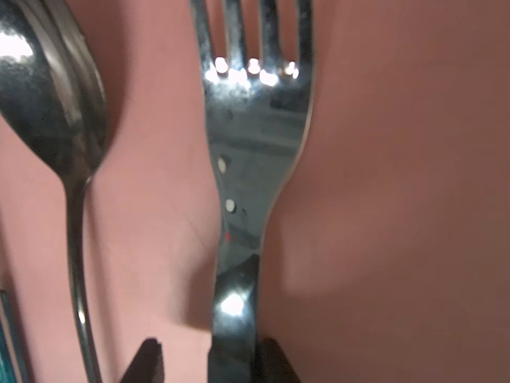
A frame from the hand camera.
[request] If the camera wanted to lean toward the pink tray at x=489, y=305, which way would it lean, left or right?
[reply] Right.
[request] If I push the pink tray at x=489, y=305 from its right side, will it move toward the centre or away from the centre of the photo?
[reply] Toward the centre.
